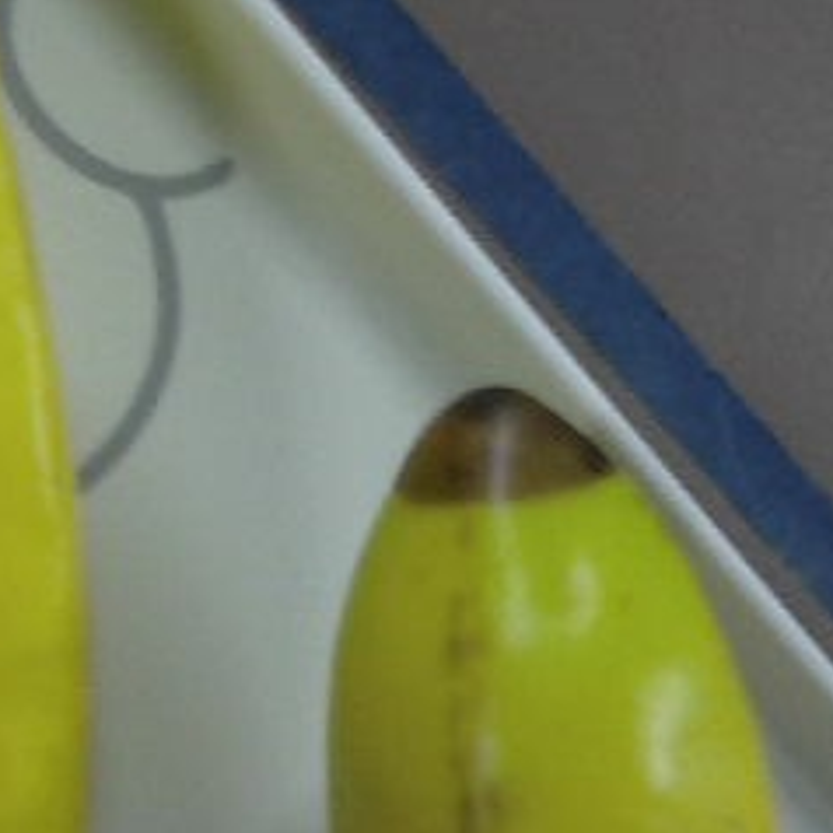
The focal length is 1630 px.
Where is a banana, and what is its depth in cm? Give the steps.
Pixel: (547, 771)
Endpoints: (330, 724), (754, 724)
Apparent size = 754 - 330 = 424 px
True size ≈ 3.3 cm
Distance from the camera = focal length * true size / apparent size = 1630 * 3.3 / 424 = 12.7 cm
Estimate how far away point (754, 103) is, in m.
0.196
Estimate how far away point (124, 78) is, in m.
0.167
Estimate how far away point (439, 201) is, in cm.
16.8
